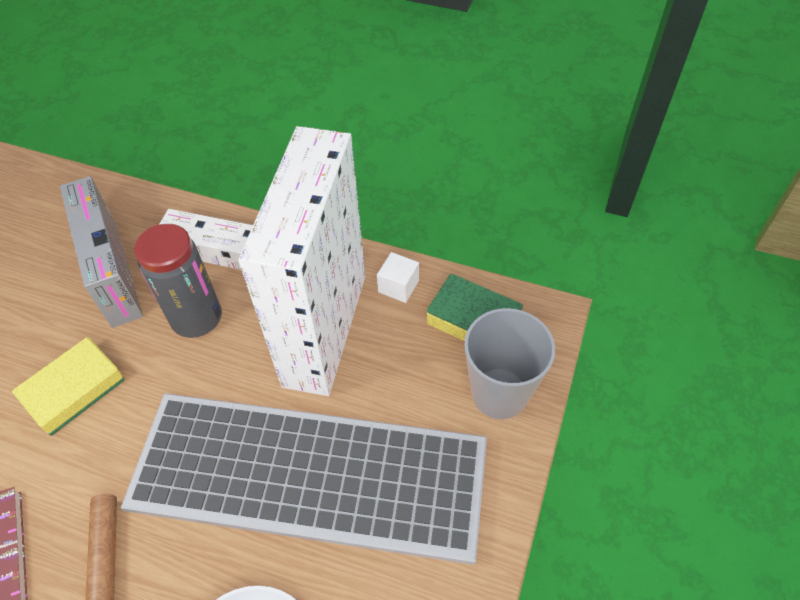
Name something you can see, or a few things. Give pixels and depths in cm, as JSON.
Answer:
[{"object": "box", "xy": [307, 259], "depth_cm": 61.3}, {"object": "jar", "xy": [178, 279], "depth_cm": 74.3}]

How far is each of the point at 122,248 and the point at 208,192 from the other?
3.873 feet

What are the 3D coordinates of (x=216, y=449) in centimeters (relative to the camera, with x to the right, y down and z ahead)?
(-19.2, 15.7, 74.1)

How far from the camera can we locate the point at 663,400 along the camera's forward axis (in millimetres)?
1646

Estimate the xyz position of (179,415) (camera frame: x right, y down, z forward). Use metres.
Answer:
(-0.239, 0.125, 0.767)

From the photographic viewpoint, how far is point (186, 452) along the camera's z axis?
2.436 ft

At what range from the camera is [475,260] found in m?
1.889

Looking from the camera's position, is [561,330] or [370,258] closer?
[561,330]

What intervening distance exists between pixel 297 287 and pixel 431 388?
9.51 inches

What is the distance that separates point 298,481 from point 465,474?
0.170 metres

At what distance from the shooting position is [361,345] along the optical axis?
2.719 ft

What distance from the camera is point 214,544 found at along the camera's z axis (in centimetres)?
70.2

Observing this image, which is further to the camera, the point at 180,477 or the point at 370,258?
the point at 370,258

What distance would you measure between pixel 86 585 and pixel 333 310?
1.148 feet

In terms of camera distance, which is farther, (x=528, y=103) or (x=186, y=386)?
(x=528, y=103)

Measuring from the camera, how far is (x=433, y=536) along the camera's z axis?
0.685 meters

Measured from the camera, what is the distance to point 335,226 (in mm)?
691

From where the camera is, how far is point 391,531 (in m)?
0.692
